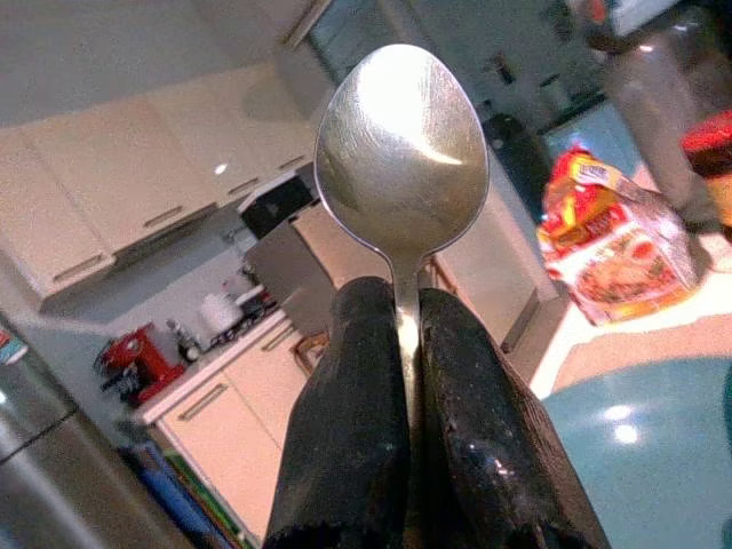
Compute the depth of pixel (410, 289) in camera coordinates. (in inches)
3.9 inches.
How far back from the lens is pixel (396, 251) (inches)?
4.2 inches.
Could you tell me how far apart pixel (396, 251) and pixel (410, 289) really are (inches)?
0.5 inches.
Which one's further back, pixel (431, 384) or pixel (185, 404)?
Pixel (185, 404).
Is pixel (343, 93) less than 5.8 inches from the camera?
Yes.
